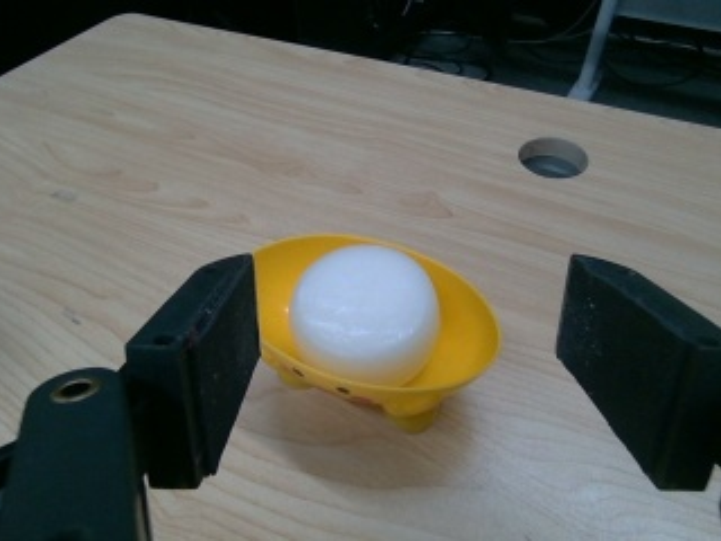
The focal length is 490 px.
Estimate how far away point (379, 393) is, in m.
0.19
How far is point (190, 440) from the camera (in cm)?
7.0
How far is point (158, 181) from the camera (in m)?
0.38
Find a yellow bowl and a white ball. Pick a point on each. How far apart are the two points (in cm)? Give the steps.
Yellow bowl: pixel (469, 336), depth ~ 21.8 cm
White ball: pixel (363, 307), depth ~ 20.4 cm
Offset in the image plane ~ 4.9 cm
Depth offset = 21.8 - 20.4 = 1.4 cm
Distance = sqrt(offset in the image plane**2 + depth offset**2) = sqrt(4.9**2 + 1.4**2) = 5.1 cm
